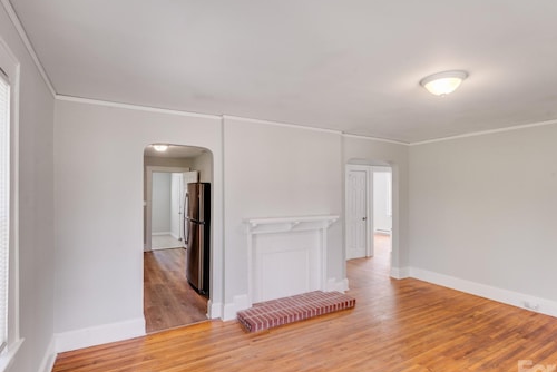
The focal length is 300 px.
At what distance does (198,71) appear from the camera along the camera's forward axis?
2.40 meters

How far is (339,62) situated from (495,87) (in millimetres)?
1569

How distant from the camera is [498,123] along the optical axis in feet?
13.4

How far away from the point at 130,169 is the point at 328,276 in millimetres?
3094

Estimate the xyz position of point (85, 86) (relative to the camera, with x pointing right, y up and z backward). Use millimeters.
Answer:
(-1740, 897, -2712)

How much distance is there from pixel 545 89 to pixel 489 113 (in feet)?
2.73

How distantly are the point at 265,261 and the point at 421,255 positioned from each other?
10.1ft

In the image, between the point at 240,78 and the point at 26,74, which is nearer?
the point at 26,74

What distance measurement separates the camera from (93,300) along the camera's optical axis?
10.0 ft

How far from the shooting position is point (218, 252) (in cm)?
377

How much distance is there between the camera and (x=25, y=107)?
1.92 meters

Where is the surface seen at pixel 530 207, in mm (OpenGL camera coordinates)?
(3401, -294, -4103)

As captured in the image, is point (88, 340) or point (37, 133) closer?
point (37, 133)

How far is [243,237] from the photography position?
3872mm

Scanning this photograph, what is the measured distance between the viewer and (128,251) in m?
3.25

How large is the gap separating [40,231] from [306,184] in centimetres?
308

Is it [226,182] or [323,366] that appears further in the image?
[226,182]

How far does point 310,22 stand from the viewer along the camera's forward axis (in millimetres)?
1725

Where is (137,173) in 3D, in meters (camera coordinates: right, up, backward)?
(-1.54, 0.14, -3.29)

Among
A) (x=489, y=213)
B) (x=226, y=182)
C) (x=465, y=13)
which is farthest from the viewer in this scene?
(x=489, y=213)

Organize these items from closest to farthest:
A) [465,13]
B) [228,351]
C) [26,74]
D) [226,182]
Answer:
1. [465,13]
2. [26,74]
3. [228,351]
4. [226,182]

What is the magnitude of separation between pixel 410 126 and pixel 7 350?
4.64 meters

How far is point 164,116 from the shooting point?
3.44m
